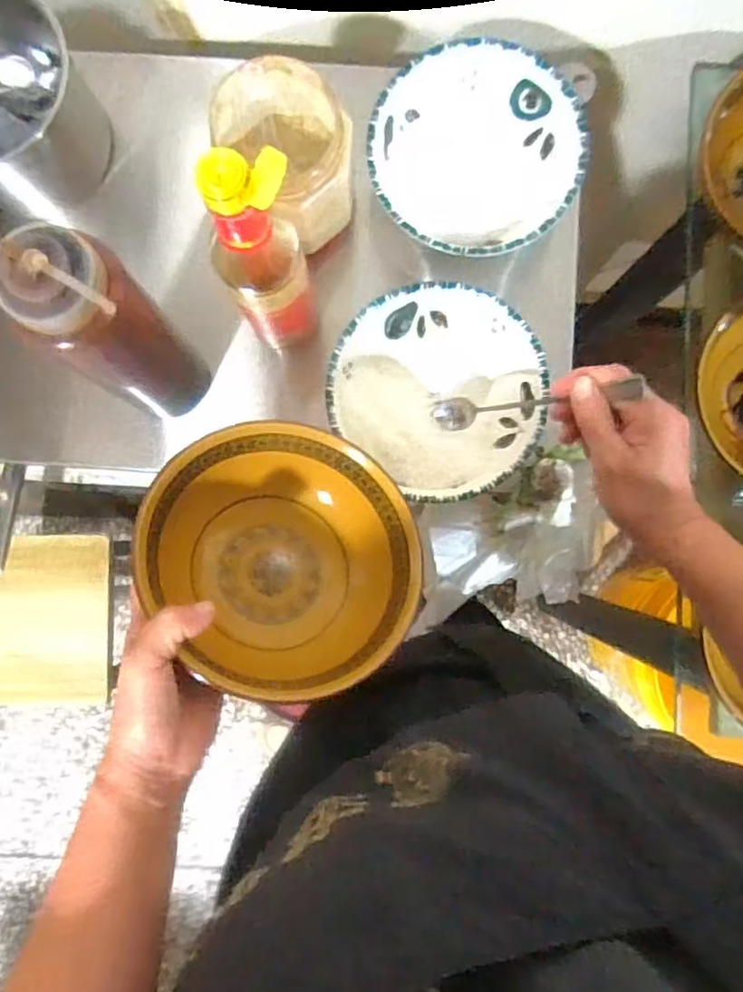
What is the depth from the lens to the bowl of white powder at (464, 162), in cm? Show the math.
Opposite edges: (366, 148), (588, 148)
Physical span across the line of sight ≈ 18.9 cm
Apparent span = 588 - 366 = 222 px
Focal length ≈ 630 px
Depth = focal length · physical span / apparent span = 630 · 18.9 / 222 = 53.6 cm
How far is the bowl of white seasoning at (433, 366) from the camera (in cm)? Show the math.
Opposite edges: (326, 385), (548, 385)
Physical span across the line of sight ≈ 18.7 cm
Apparent span = 548 - 326 = 222 px
Depth = focal length · physical span / apparent span = 630 · 18.7 / 222 = 53.1 cm
